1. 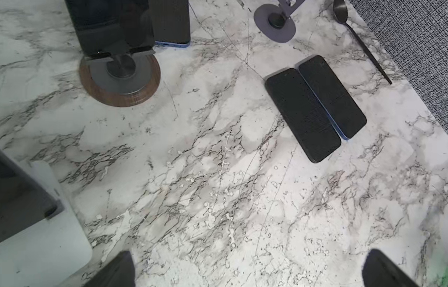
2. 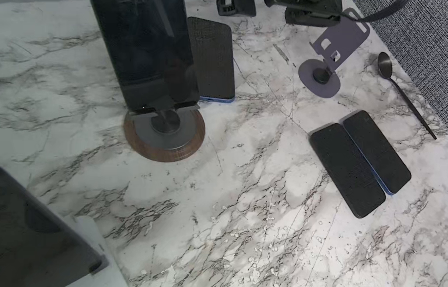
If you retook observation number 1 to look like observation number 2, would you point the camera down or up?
up
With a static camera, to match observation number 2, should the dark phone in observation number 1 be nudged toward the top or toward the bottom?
toward the bottom
